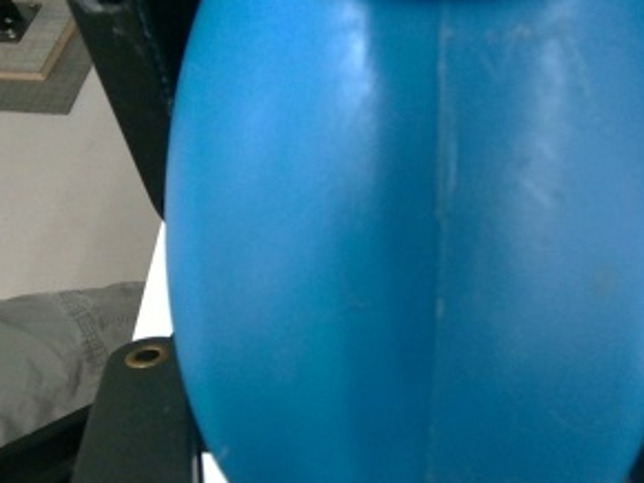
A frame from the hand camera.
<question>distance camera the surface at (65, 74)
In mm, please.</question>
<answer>~1392 mm</answer>
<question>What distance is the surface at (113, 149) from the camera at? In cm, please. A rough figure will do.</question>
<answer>~124 cm</answer>
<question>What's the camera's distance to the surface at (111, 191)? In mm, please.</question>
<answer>~1175 mm</answer>
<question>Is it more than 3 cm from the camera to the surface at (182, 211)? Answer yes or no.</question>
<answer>yes</answer>
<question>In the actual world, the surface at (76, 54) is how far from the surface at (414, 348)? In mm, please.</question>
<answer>~1658 mm</answer>
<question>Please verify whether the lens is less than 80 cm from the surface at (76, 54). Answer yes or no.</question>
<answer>no</answer>
